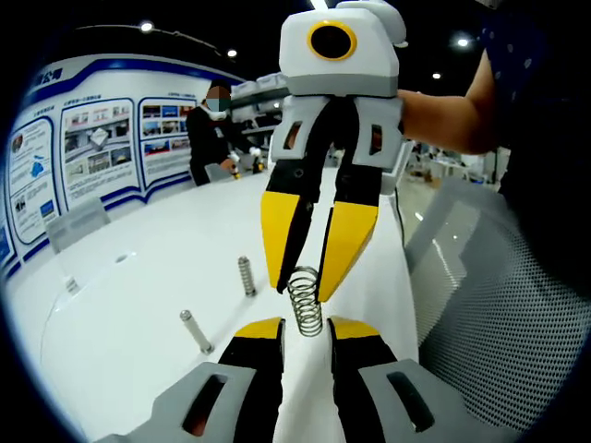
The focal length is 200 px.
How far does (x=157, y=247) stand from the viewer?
1.279 ft

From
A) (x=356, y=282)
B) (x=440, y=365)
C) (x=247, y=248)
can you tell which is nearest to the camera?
(x=440, y=365)

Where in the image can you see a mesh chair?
(499,295)

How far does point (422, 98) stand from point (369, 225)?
20.0 cm

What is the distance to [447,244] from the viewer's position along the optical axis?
0.246 m

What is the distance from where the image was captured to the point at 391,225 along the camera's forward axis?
453 mm

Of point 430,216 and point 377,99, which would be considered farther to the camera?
point 430,216

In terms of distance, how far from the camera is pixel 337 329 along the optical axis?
0.086 meters

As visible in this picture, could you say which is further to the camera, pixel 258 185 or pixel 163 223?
pixel 258 185

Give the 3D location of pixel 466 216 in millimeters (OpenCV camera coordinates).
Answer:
(249, -15, 216)

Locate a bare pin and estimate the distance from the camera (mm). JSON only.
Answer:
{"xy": [196, 333], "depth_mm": 149}

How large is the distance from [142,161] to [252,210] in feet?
6.799

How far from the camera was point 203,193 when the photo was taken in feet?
3.182

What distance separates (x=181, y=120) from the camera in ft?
6.512

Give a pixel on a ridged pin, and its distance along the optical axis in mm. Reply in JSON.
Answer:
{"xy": [247, 275], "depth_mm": 236}

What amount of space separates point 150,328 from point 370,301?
30.0cm

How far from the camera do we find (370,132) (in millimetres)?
97

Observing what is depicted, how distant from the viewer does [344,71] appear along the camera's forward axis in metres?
0.088

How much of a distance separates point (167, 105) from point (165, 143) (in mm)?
523

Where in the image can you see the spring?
(305,305)

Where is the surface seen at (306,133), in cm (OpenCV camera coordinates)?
(0.3, -5.6, 10.7)
